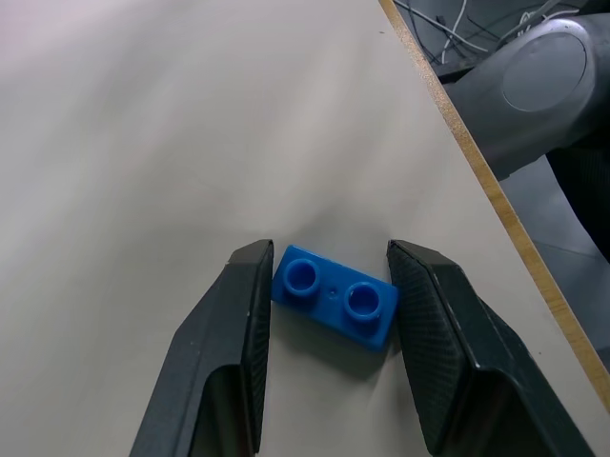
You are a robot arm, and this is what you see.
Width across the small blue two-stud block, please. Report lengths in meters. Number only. 0.015
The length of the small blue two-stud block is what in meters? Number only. 0.031
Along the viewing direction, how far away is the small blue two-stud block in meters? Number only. 0.092
